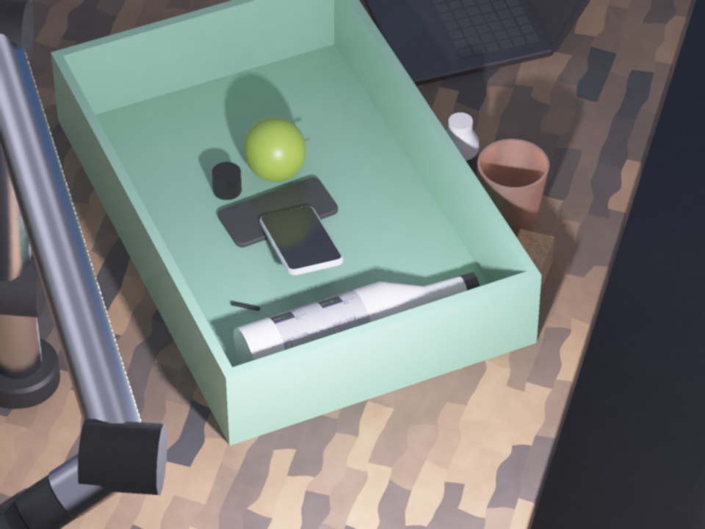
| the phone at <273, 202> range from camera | 3.49 metres |
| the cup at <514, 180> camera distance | 3.47 metres |
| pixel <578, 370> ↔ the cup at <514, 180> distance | 0.28 metres |
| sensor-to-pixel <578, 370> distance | 3.33 metres |
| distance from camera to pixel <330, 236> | 3.41 metres |
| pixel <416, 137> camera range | 3.50 metres |
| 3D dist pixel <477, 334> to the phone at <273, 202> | 0.36 metres |
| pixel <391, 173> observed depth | 3.54 metres |
